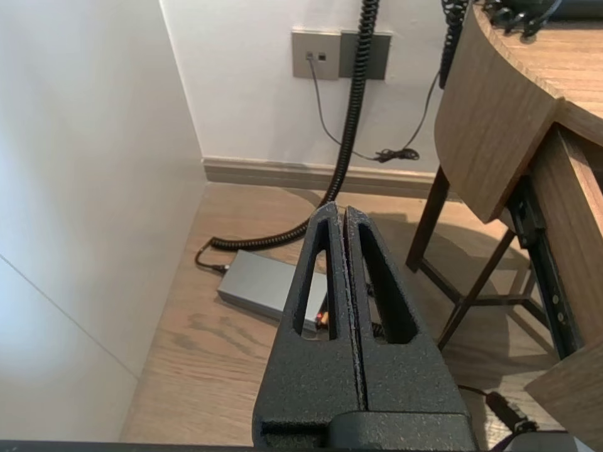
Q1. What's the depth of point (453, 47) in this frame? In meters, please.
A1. 0.481

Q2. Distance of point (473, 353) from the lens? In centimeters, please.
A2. 73.8

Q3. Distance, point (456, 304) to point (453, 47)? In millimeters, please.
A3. 439

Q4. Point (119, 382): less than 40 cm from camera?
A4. nope

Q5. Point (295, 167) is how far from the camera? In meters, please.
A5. 0.941

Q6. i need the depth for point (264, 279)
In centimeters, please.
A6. 76.6

